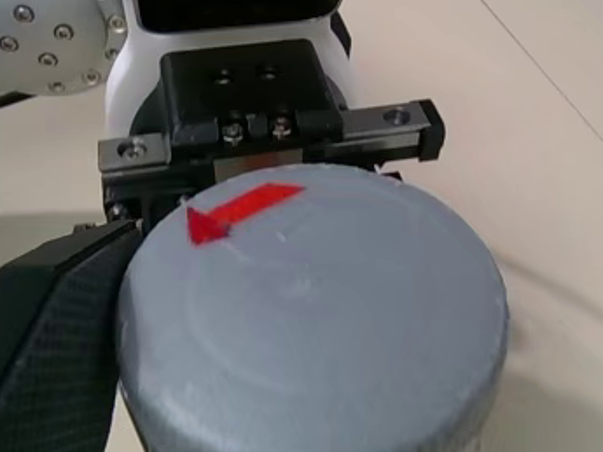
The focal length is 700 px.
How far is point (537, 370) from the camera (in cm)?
29.5
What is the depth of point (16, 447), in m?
0.062
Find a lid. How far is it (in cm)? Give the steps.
Position in the image: (313, 335)
Endpoints: (119, 339), (505, 339)
Apparent size = 505 - 119 = 386 px
Actual size ≈ 4.6 cm
Depth = focal length × actual size / apparent size = 700 × 4.6 / 386 = 8.3 cm
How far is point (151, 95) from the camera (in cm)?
16.5
